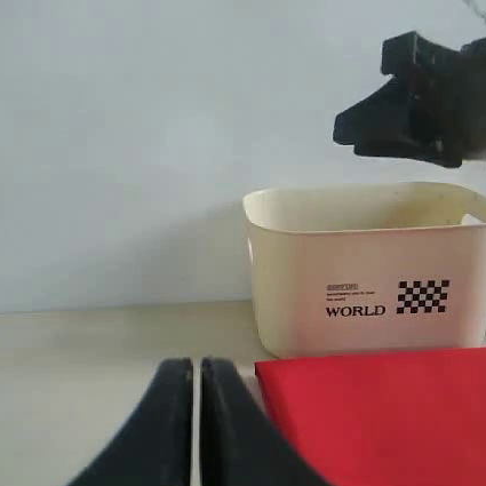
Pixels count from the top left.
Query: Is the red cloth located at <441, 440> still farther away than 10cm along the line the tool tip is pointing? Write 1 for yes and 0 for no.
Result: 1
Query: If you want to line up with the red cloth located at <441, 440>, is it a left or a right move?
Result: Right, I think.
